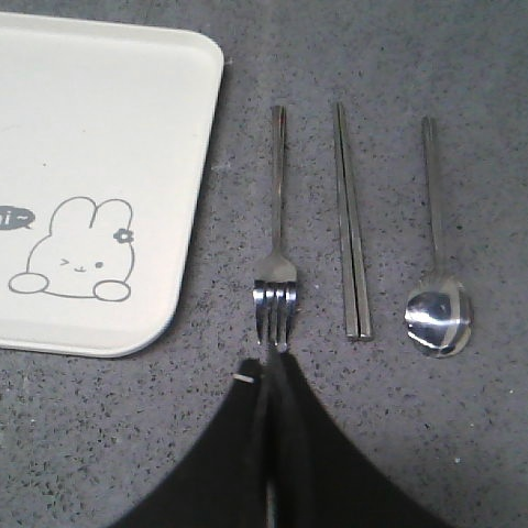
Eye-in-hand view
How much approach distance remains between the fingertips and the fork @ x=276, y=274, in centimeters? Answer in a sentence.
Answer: The approach-axis offset between the TCP and the fork @ x=276, y=274 is 19.4 centimeters.
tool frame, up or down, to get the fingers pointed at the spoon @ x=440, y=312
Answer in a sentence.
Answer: To aim directly at the spoon @ x=440, y=312, the end effector must shift, in its own frame, down.
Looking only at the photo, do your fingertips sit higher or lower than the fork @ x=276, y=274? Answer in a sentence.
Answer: In the photo, the fingertips appear lower than the fork @ x=276, y=274.
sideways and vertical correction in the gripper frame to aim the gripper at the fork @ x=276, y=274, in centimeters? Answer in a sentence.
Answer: To line the gripper up with the fork @ x=276, y=274 in its own frame, it should move 0.6 centimeters to the right and 5.3 centimeters down.
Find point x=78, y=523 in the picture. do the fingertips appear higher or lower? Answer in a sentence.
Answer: The fingertips are higher in the picture.
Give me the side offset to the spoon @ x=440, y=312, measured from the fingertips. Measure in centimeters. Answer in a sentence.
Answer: With respect to the gripper tips, the lateral displacement of the spoon @ x=440, y=312 is 9.8 centimeters to the right.
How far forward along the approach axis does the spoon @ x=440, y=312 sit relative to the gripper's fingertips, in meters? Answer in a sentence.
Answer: Only counting the approach direction, the spoon @ x=440, y=312 is forward of the fingertip plane by 0.177 meters.
